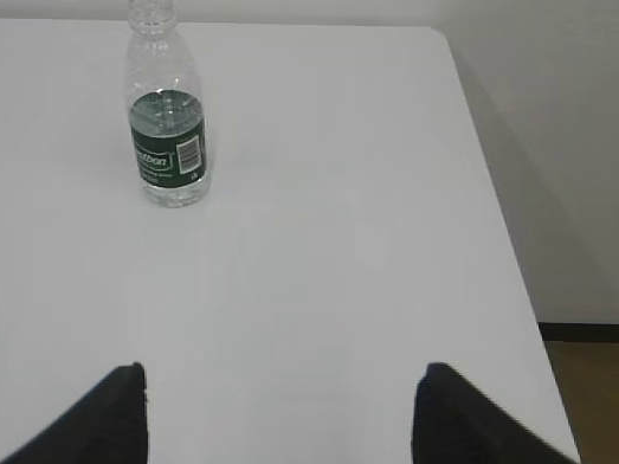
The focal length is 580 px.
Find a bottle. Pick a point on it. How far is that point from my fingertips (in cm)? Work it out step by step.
Where the fingertips would meet: at (276, 384), depth ≈ 12.1 cm
Bottle: at (167, 117), depth ≈ 44.0 cm
Ahead = object depth - fingertip depth = 44.0 - 12.1 = 31.9 cm
Right of the fingertips ≈ -8.5 cm
Down from the fingertips ≈ -13.5 cm
Distance = √(ahead² + right² + down²) = √(31.9² + (-8.5)² + (-13.5)²) = 35.7 cm
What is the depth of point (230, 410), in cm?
38.8
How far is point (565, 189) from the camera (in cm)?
94.6
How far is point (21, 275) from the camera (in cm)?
45.6
